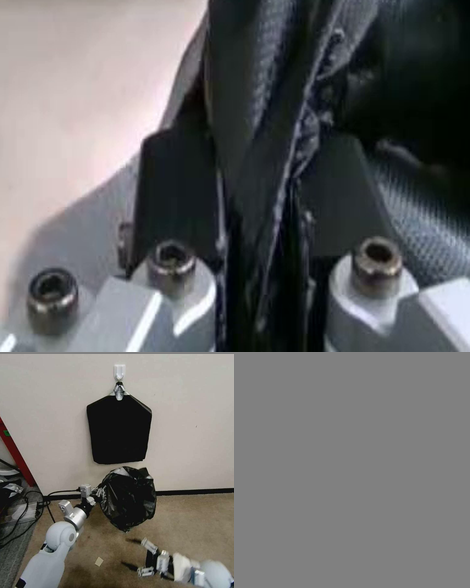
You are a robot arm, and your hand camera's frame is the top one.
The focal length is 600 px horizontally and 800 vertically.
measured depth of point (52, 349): 0.092 m.
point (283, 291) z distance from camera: 0.111 m.
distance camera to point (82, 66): 0.370 m.
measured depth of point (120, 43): 0.381 m.
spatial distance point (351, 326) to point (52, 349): 0.046 m.
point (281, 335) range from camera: 0.110 m.
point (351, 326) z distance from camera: 0.095 m.
